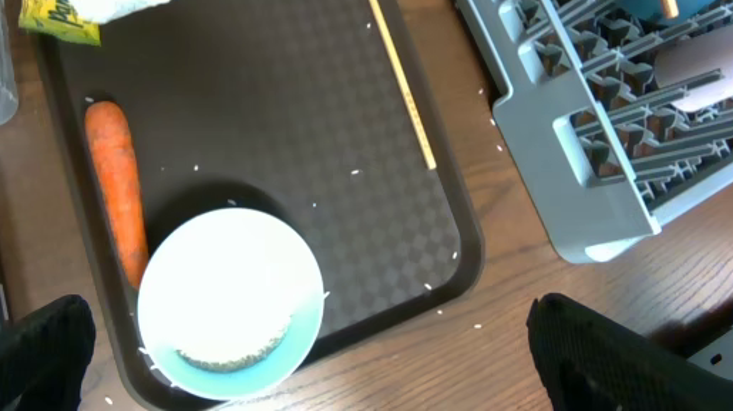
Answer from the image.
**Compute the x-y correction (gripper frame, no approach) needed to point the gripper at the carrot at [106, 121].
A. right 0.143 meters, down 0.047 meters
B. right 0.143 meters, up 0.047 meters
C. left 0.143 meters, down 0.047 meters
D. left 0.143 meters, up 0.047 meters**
C

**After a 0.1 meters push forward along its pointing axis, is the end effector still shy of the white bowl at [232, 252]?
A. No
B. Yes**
B

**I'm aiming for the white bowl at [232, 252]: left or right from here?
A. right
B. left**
B

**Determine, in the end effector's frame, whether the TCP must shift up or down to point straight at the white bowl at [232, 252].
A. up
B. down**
B

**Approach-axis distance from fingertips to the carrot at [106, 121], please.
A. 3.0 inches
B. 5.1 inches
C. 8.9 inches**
C

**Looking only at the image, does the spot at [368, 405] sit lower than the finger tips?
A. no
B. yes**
B

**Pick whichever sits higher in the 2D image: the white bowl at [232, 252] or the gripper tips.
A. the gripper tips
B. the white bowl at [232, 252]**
B

